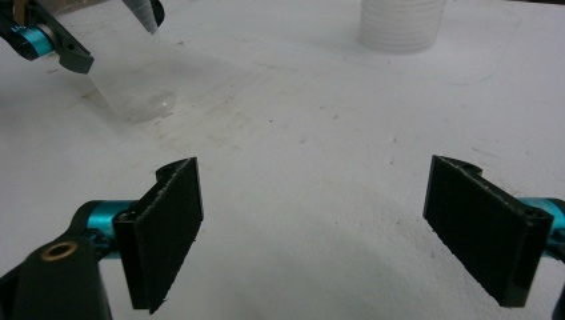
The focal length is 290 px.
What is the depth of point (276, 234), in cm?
13.7
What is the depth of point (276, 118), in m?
0.20
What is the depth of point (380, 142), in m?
0.17
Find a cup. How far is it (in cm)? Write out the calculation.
Location: (399, 22)
Edges: (360, 27), (437, 27)
Apparent size = 437 − 360 = 77 px
Real size ≈ 6.4 cm
Distance = focal length × real size ÷ apparent size = 290 × 6.4 ÷ 77 = 24.1 cm
